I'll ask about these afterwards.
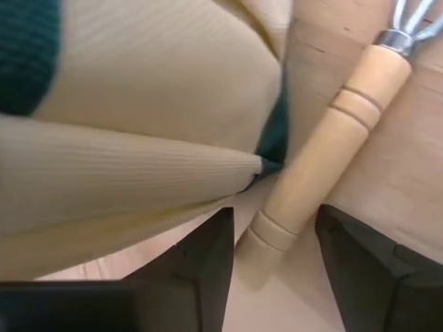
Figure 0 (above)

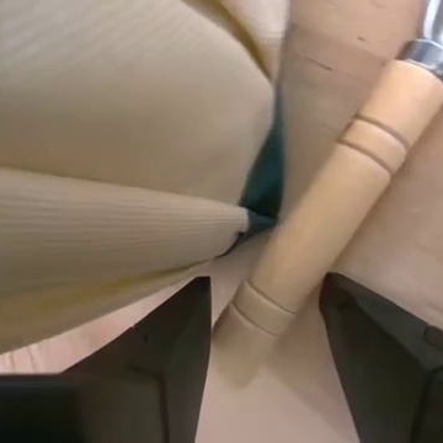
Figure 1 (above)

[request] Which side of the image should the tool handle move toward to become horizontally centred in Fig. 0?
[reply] left
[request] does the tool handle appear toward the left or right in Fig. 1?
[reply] right
